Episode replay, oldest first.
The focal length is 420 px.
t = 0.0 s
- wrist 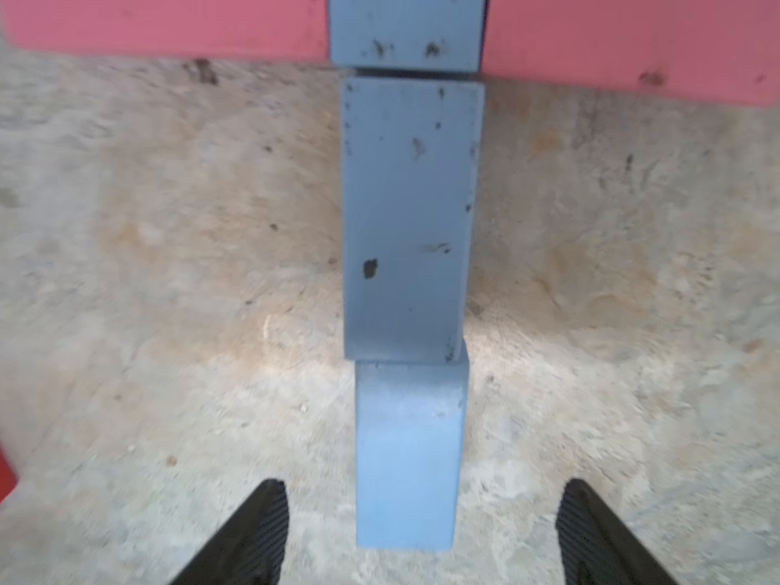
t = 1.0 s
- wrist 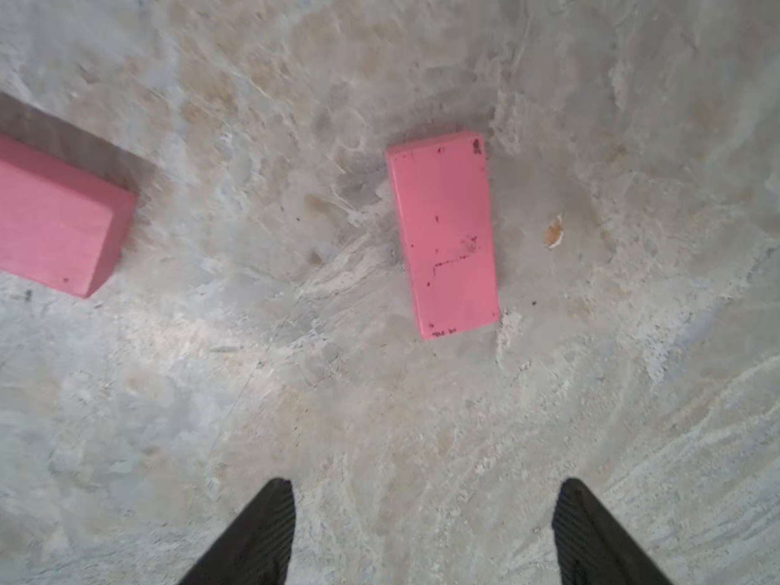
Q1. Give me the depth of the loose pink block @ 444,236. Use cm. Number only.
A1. 13.3

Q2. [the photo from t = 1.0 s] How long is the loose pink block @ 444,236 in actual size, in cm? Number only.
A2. 6.2

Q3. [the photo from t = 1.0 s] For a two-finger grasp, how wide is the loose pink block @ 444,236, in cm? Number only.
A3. 2.9

